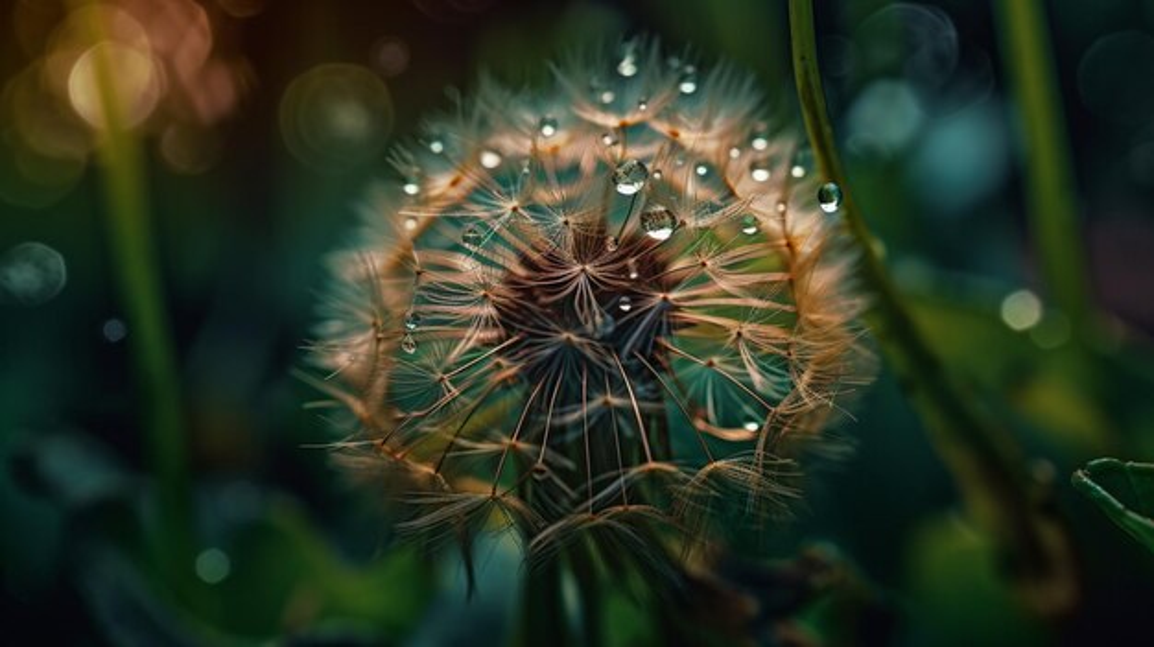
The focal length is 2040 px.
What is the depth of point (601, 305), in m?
0.156
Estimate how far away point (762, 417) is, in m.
0.158
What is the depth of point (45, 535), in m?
0.207
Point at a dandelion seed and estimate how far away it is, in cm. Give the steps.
Pixel: (590, 312)
Endpoints: (341, 445), (817, 190)
Size in pixels = sqrt((817 - 341)^2 + (445 - 190)^2) = 540 px
Actual size: about 4.2 cm
Distance = focal length * actual size / size in pixels = 2040 * 4.2 / 540 = 15.9 cm
